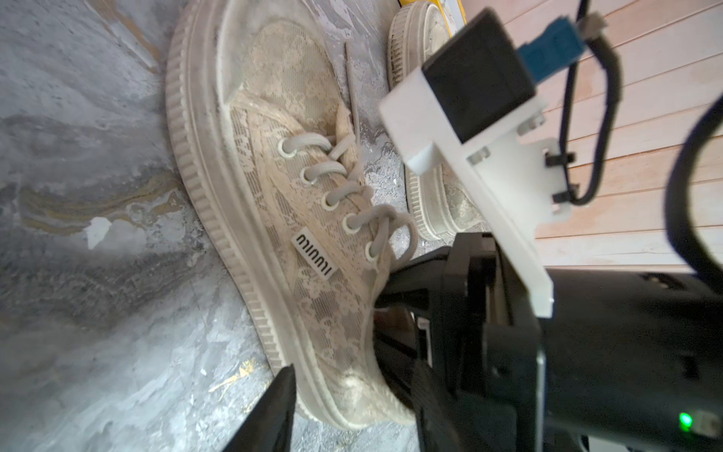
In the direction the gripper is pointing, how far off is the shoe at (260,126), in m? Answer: 0.068 metres
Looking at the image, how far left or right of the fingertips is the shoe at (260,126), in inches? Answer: 1.8 inches left
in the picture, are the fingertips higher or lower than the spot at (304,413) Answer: higher
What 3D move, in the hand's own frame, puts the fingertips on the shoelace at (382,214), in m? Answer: 0.014 metres right, then 0.037 metres up, then 0.057 metres forward
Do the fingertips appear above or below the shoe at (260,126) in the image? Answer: below
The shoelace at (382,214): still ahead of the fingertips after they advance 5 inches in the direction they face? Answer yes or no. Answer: no
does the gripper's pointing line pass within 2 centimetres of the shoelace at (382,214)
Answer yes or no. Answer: no
